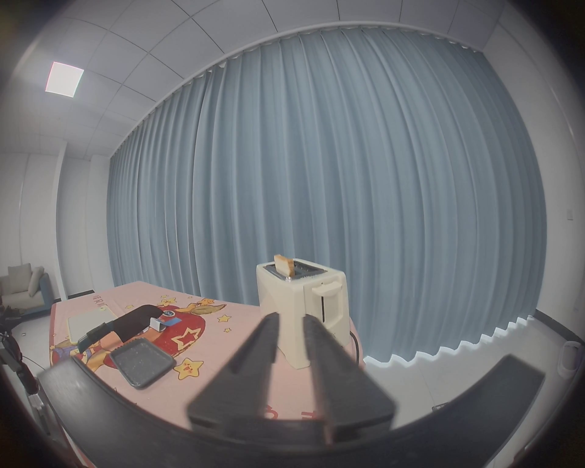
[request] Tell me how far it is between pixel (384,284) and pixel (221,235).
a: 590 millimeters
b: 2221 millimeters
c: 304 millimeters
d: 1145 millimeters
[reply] d
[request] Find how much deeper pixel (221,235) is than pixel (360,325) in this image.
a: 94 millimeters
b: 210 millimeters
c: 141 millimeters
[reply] b
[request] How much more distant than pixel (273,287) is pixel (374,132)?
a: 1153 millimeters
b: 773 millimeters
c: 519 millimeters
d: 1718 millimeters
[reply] c
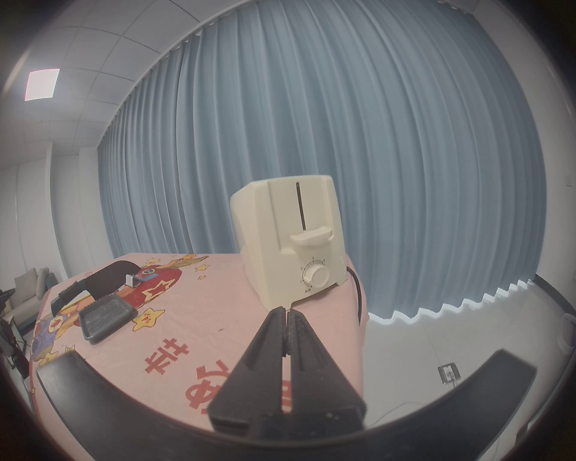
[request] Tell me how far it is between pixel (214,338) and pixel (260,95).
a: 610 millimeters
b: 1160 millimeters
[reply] b
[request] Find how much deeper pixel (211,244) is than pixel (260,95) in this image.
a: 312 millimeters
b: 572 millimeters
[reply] a
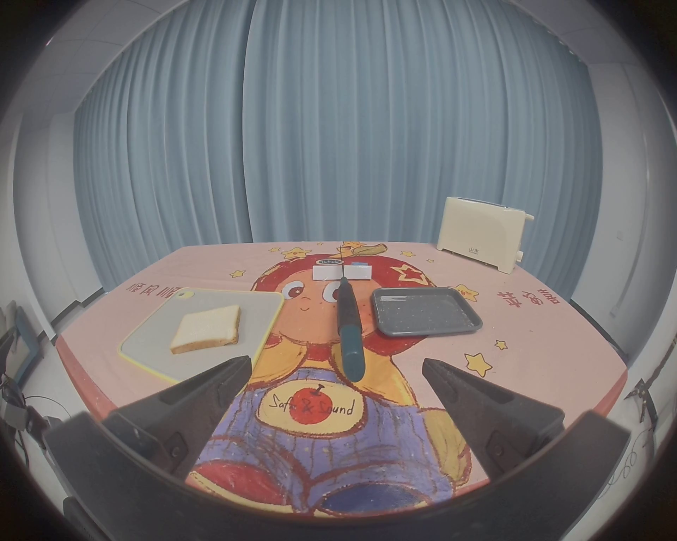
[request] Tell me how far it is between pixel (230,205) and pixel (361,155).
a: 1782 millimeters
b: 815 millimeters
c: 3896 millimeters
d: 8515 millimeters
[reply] b
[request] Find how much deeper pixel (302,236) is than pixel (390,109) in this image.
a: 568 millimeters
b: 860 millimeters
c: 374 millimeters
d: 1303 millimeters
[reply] c
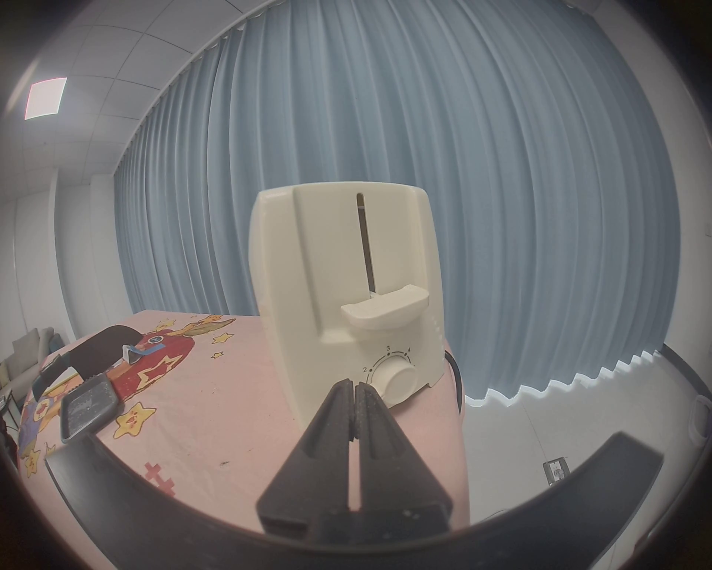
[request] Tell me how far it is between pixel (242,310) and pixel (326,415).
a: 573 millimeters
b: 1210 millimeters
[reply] b
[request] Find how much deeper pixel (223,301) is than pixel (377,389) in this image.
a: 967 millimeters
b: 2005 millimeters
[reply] a
